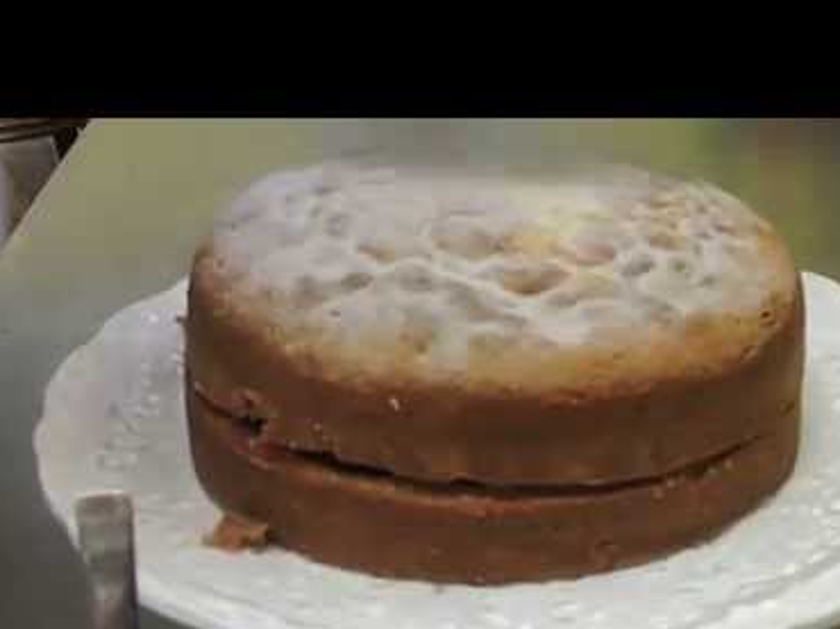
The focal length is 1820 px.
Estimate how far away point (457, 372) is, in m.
0.727
